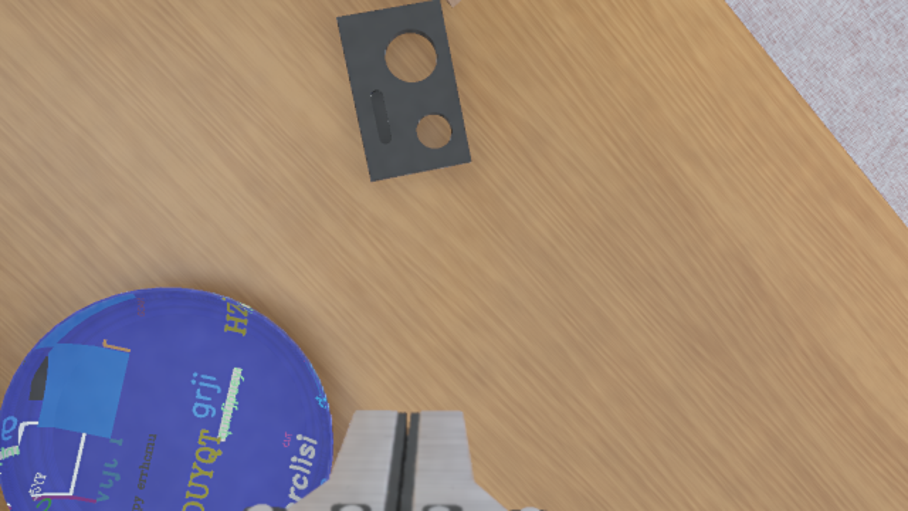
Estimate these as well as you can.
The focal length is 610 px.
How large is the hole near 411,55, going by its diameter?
31 mm.
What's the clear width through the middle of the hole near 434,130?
22 mm.
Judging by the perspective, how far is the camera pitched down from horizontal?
83 degrees.
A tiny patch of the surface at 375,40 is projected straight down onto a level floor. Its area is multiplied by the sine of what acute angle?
90 degrees.
